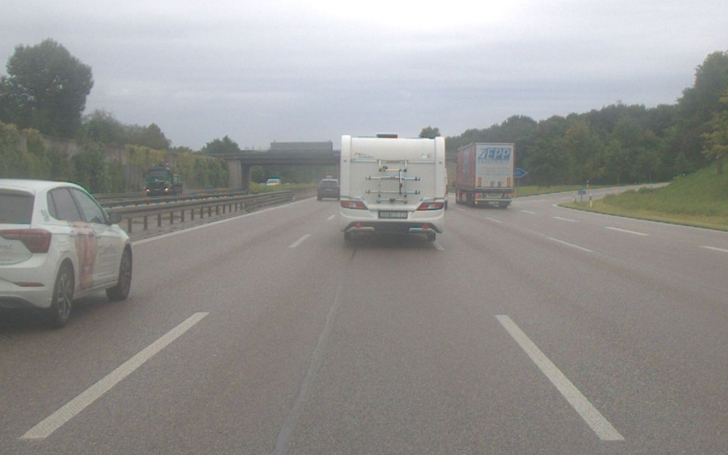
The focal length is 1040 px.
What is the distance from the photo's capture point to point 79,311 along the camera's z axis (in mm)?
11414

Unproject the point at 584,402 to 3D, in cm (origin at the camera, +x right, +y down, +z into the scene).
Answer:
(154, 117, 729)

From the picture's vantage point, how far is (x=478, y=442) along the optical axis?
20.5 ft

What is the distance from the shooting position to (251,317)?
39.1ft

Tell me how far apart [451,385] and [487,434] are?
161cm

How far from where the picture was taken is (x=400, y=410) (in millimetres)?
7064

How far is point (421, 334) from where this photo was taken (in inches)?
413

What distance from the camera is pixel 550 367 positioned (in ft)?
28.5

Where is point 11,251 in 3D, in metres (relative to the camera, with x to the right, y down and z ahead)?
(-3.06, 0.20, 9.22)

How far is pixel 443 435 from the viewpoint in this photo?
6354 millimetres

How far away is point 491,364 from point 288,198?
219ft

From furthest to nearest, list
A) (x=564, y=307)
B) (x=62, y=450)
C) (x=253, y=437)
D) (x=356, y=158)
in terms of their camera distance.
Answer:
(x=356, y=158) → (x=564, y=307) → (x=253, y=437) → (x=62, y=450)

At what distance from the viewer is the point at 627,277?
17.2 meters

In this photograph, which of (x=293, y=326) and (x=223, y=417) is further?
(x=293, y=326)

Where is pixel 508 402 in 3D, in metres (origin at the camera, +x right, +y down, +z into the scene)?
(1.00, 1.16, 7.25)

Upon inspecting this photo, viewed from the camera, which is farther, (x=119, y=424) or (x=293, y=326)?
(x=293, y=326)

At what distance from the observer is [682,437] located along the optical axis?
6.34 metres

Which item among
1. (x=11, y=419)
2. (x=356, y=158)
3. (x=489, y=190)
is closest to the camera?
(x=11, y=419)

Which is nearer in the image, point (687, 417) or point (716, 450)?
point (716, 450)

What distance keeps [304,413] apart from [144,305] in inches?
250

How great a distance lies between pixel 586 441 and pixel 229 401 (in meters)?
2.53

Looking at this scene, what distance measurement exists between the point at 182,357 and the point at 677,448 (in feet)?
15.0

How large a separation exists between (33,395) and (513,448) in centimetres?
345
